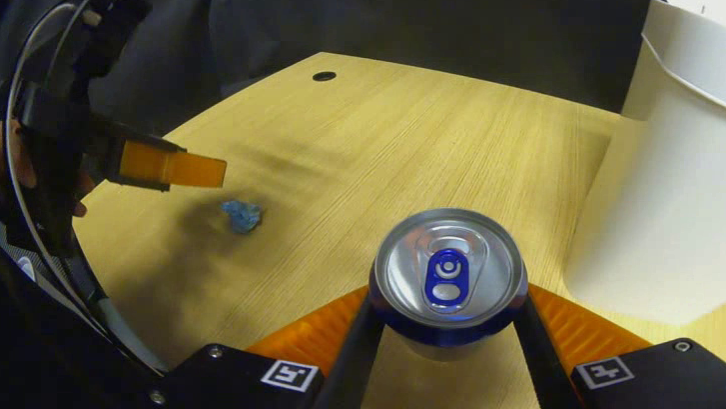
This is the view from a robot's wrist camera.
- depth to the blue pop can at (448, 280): 11.2 centimetres
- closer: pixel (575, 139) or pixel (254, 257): pixel (254, 257)
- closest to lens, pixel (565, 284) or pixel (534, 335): pixel (534, 335)
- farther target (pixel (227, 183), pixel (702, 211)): pixel (227, 183)
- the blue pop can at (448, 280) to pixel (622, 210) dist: 14.0 centimetres
